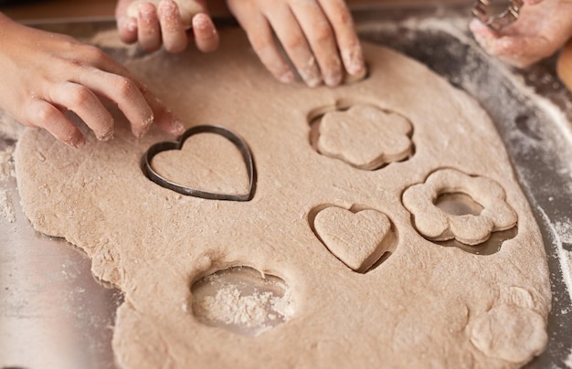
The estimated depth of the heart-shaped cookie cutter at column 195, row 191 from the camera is 54.4 cm.
